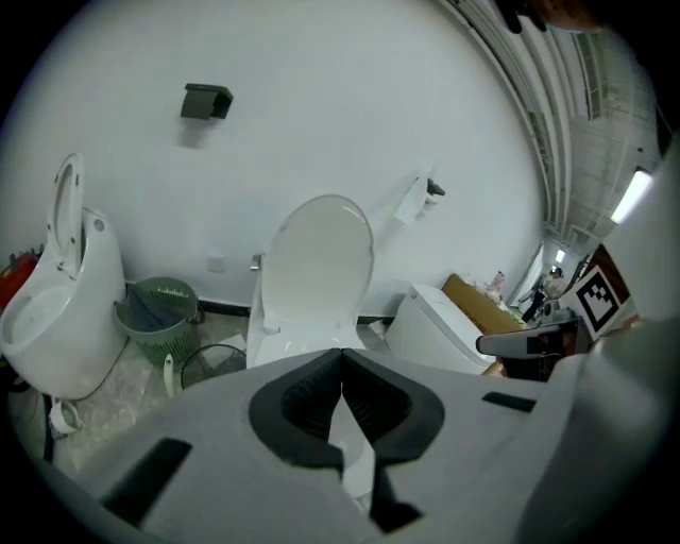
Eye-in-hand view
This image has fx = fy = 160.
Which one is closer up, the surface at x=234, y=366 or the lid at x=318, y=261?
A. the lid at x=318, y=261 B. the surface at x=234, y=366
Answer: A.
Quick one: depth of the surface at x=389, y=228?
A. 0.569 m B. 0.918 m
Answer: B.
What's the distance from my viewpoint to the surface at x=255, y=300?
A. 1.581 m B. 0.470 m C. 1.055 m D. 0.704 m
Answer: B.
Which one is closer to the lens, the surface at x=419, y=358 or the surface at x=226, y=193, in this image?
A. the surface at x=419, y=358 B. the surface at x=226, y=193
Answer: B.
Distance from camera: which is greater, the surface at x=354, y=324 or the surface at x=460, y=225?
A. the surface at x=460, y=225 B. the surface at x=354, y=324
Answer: A.
